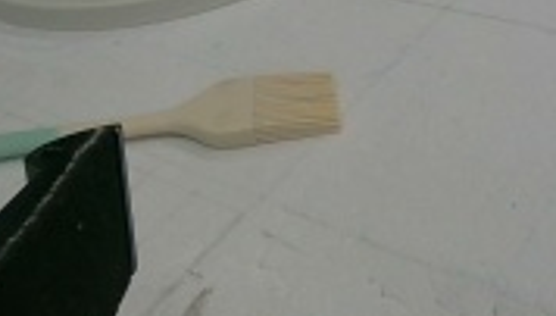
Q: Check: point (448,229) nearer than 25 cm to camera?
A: yes
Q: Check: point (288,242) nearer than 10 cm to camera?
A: no
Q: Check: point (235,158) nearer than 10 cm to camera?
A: no
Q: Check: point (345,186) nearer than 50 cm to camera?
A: yes
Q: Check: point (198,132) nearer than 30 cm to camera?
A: yes
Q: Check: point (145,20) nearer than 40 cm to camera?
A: yes
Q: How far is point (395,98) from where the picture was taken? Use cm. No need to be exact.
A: Close to 23 cm.
